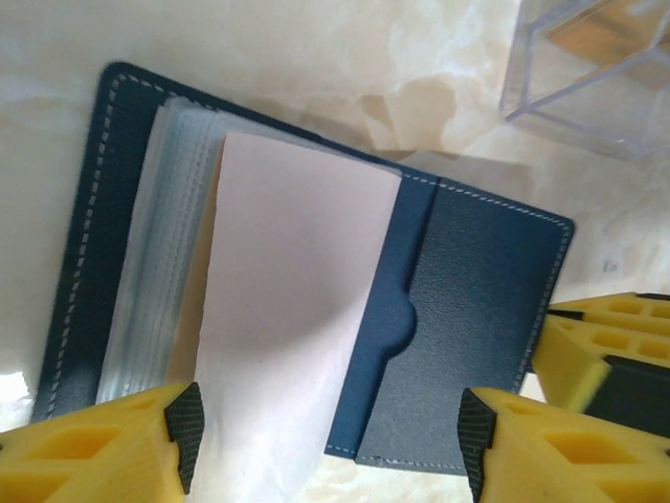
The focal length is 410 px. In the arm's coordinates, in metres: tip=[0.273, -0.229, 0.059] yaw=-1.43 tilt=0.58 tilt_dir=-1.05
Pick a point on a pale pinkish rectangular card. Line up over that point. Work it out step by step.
Pale pinkish rectangular card: at (284, 315)
Where the gripper would land: (294, 368)
Gap right in the picture ≈ -0.003 m
Gap up in the picture ≈ 0.016 m
Picture right, in the arm's axes = (cos(yaw), sin(yaw)) = (cos(-1.43), sin(-1.43)) = (0.140, -0.990)
Picture up, in the arm's axes = (-sin(yaw), cos(yaw)) = (0.990, 0.140)
Move = gap right * picture right + gap up * picture up = -0.003 * (0.140, -0.990) + 0.016 * (0.990, 0.140) = (0.015, 0.005) m
New position = tip + move = (0.273, -0.229) + (0.015, 0.005) = (0.288, -0.224) m
Distance to move = sqrt(0.015^2 + 0.005^2) = 0.016 m
Lined up already (within 0.02 m)? 0.016 < 0.02, so yes
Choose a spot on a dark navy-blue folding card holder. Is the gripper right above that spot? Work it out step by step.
Dark navy-blue folding card holder: at (482, 315)
Where the gripper would land: (294, 368)
Gap right in the picture ≈ 0.073 m
Gap up in the picture ≈ 0.000 m
Picture right, in the arm's axes = (cos(yaw), sin(yaw)) = (cos(-1.43), sin(-1.43)) = (0.140, -0.990)
Picture up, in the arm's axes = (-sin(yaw), cos(yaw)) = (0.990, 0.140)
Move = gap right * picture right + gap up * picture up = 0.073 * (0.140, -0.990) + 0.000 * (0.990, 0.140) = (0.010, -0.072) m
New position = tip + move = (0.273, -0.229) + (0.010, -0.072) = (0.283, -0.301) m
Distance to move = sqrt(0.010^2 + (-0.072)^2) = 0.073 m
Lined up (within 0.02 m)? 0.073 >= 0.02, so no
